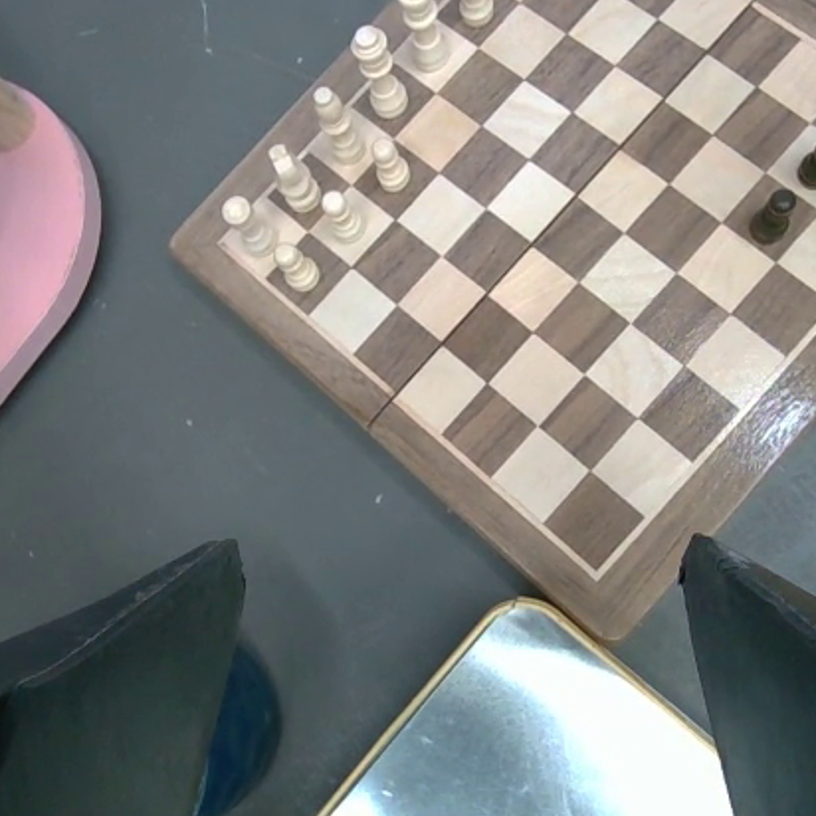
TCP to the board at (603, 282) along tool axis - 8 inches
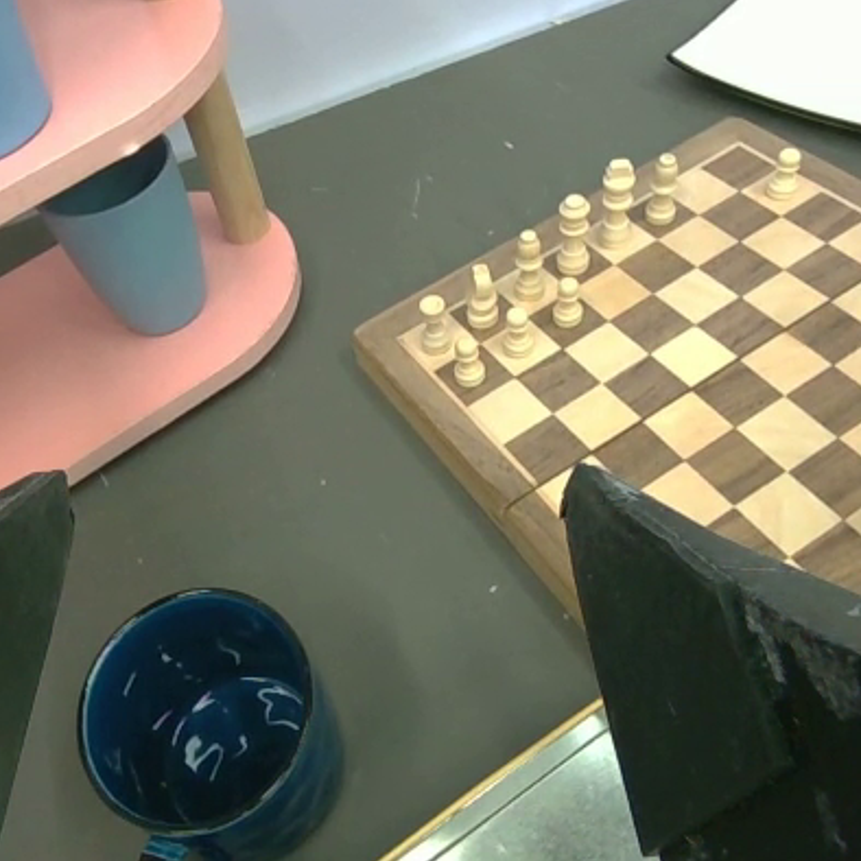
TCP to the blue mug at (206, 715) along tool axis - 2 inches
